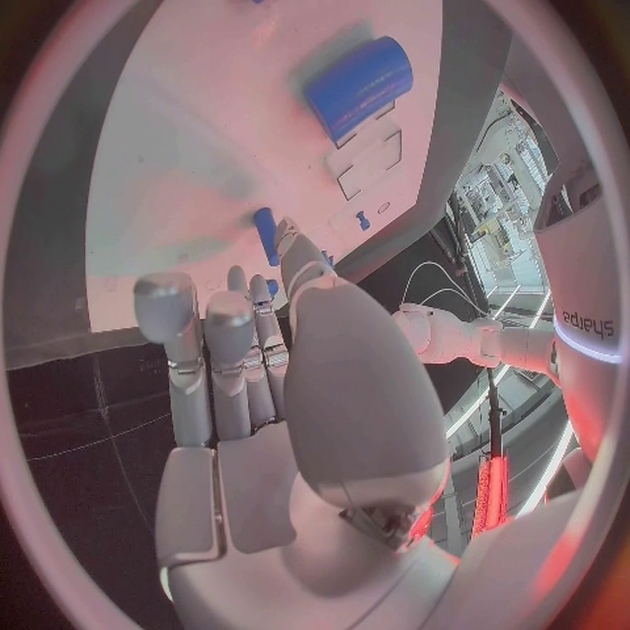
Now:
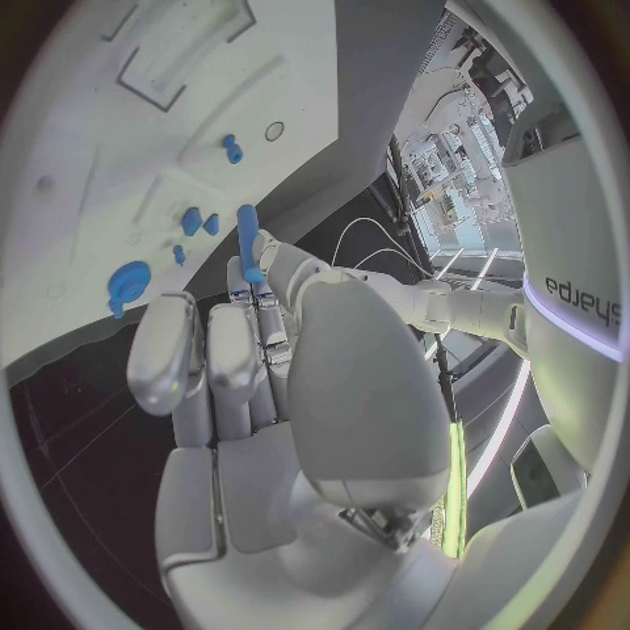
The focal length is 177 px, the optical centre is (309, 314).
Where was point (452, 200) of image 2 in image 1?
[507, 232]
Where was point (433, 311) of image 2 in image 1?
[486, 347]
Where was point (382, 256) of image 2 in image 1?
[444, 295]
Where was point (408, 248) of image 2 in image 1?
[466, 288]
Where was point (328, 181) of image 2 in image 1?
[402, 231]
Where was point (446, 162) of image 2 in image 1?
[500, 192]
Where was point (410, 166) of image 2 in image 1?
[464, 198]
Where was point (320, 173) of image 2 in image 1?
[398, 227]
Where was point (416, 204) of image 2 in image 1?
[472, 238]
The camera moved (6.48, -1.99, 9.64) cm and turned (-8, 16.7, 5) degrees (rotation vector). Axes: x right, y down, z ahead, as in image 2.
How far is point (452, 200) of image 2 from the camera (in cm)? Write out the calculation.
In image 1: (507, 232)
Lens distortion: too large to triangulate
Estimated depth: about 228.0 cm
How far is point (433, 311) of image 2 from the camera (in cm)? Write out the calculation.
In image 1: (486, 347)
Lens distortion: too large to triangulate
Estimated depth: about 36.5 cm
